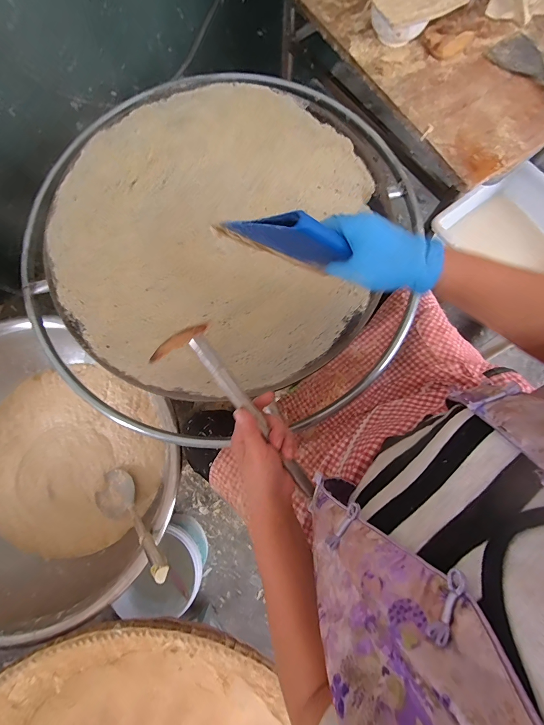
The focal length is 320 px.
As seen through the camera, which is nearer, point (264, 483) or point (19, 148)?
point (264, 483)

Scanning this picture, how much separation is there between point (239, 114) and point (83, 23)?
0.49 m

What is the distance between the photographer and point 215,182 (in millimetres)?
560

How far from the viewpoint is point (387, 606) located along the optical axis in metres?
0.20

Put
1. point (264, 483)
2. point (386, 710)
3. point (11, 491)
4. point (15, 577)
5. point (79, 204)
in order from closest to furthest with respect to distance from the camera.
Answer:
1. point (386, 710)
2. point (264, 483)
3. point (79, 204)
4. point (15, 577)
5. point (11, 491)

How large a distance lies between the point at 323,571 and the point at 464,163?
696 millimetres

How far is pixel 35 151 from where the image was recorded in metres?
0.83

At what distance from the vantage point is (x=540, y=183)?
73.1 cm

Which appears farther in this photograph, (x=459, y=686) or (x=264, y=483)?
(x=264, y=483)

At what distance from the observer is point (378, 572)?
22.3 cm

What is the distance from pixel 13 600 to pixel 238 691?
1.556ft

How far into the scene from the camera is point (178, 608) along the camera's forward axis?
2.734 ft

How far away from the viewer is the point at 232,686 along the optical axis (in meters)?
0.57

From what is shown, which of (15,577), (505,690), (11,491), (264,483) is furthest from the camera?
(11,491)

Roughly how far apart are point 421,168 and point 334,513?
0.89m

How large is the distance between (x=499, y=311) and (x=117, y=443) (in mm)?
792

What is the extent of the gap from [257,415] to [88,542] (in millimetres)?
647

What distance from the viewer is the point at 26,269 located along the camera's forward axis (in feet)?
1.88

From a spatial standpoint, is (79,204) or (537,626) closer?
(537,626)

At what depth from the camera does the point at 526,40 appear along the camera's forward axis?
630 mm

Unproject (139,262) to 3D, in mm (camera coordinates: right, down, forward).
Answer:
(-220, -165, 535)

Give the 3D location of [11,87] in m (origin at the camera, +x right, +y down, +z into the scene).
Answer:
(-0.564, -0.595, 0.699)

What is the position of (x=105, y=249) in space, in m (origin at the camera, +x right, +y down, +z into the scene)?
(-0.278, -0.188, 0.540)
